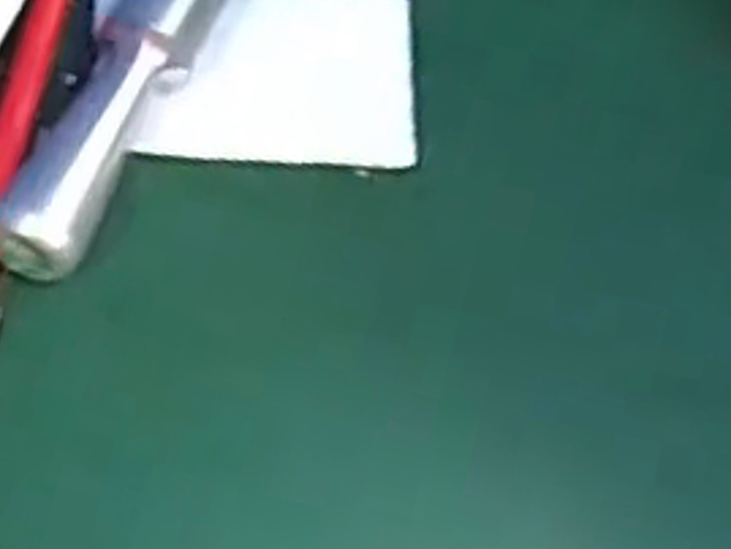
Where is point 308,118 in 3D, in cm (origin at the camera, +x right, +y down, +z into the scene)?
(-1.3, -3.7, 39.4)

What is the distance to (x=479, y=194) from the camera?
1.295 ft

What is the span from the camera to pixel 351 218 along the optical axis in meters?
0.388

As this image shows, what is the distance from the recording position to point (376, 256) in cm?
38.6

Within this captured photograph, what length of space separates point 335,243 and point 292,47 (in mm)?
52

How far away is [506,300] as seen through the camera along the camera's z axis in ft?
1.267

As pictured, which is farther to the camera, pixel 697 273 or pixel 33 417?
pixel 697 273

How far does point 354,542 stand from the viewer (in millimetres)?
361

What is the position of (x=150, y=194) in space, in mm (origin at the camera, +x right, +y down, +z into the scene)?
(-49, -18, 378)

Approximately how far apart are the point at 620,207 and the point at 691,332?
35 millimetres

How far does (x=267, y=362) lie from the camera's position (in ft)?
1.226

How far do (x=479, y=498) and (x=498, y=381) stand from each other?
2.7cm

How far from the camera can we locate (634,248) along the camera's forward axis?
0.399 m

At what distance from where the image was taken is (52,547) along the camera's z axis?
34.9 centimetres

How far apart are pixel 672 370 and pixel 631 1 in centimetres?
10.4

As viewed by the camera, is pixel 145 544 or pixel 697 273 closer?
pixel 145 544

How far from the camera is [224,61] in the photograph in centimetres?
39.5

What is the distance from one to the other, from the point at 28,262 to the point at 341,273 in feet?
0.239

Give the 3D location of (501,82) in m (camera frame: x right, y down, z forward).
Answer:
(0.033, -0.047, 0.413)

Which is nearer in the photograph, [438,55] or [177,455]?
[177,455]

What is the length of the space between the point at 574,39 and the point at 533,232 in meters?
0.059
